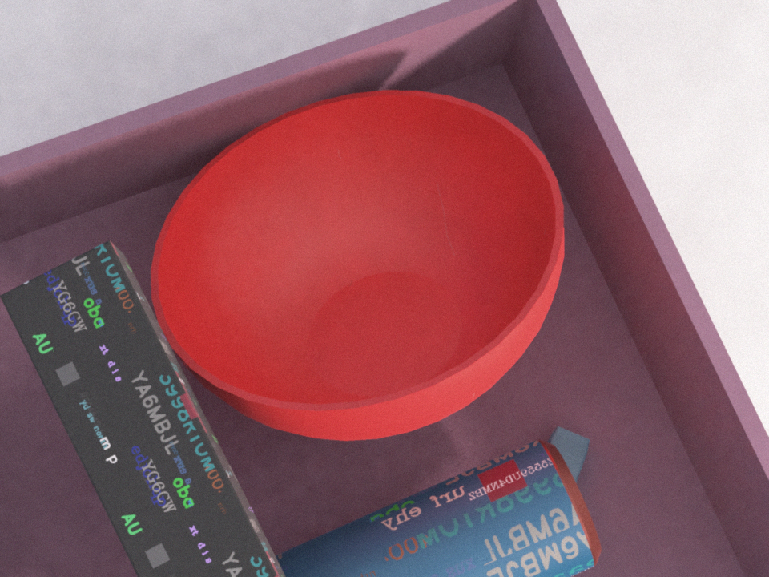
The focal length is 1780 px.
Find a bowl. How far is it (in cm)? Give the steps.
Location: (361, 263)
Edges: (179, 357), (552, 171)
Size in the image = sqrt((552 - 179)**2 + (357 - 171)**2) = 417 px
Real size ~ 16.0 cm
Distance = focal length * real size / size in the image = 1780 * 16.0 / 417 = 68.3 cm
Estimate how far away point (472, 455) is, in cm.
74.1
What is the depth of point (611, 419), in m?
0.753
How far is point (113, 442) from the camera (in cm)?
63.1
